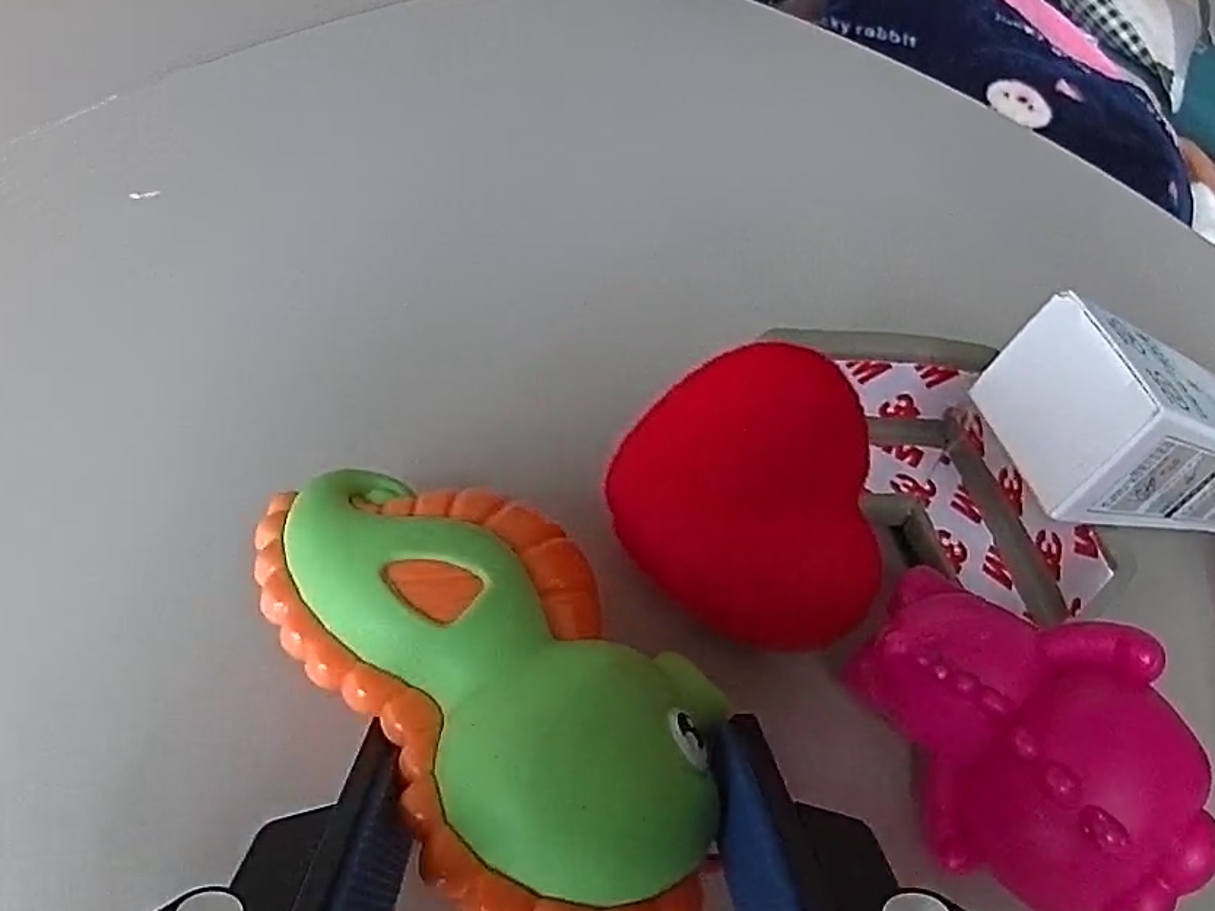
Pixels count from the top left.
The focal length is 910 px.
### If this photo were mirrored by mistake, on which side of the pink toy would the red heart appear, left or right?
right

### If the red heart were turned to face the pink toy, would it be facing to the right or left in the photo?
right

